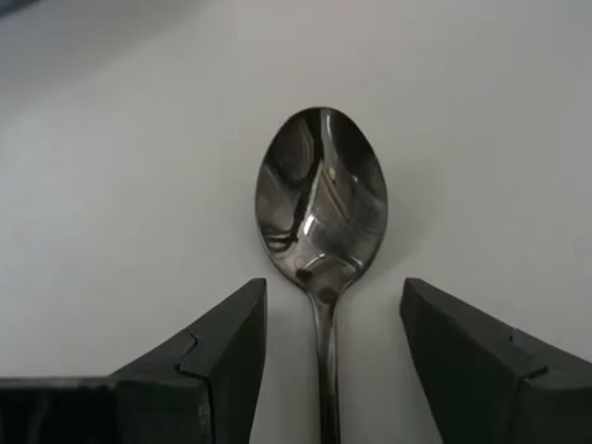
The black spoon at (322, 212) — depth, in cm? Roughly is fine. 11 cm
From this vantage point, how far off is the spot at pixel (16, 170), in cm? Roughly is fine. 14 cm
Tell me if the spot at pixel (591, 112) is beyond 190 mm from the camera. no
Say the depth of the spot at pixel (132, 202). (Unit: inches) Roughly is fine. 5 in
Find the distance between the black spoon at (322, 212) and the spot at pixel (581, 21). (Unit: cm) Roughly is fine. 15 cm
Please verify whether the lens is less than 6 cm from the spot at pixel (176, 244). no
